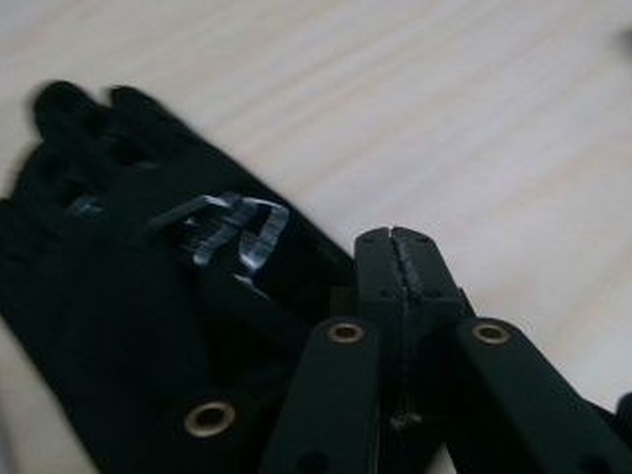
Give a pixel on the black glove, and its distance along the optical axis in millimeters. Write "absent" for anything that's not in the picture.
(131, 297), 145 mm

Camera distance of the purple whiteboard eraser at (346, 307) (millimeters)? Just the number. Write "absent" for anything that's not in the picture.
absent

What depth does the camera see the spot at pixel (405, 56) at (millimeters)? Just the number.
199

